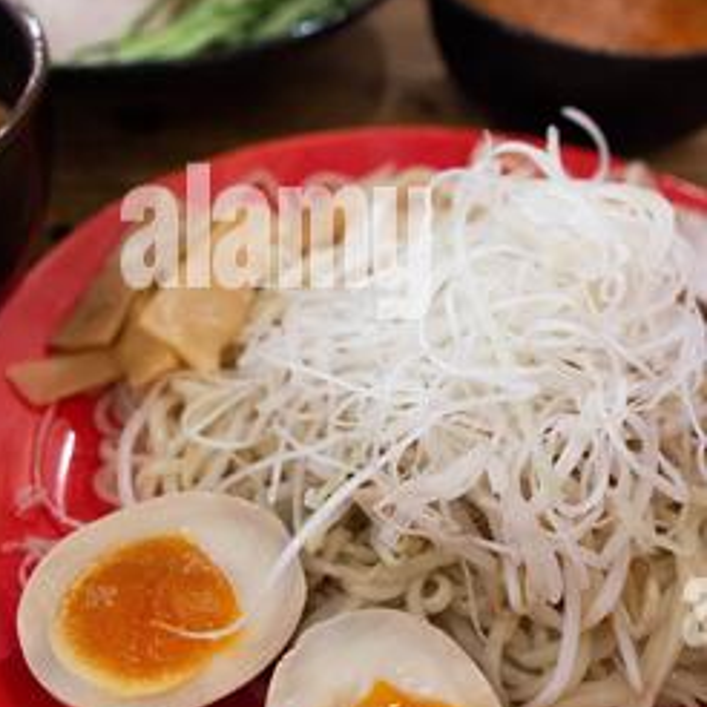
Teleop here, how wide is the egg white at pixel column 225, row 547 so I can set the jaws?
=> 1.6 in.
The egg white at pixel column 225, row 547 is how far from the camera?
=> 14.7 in.
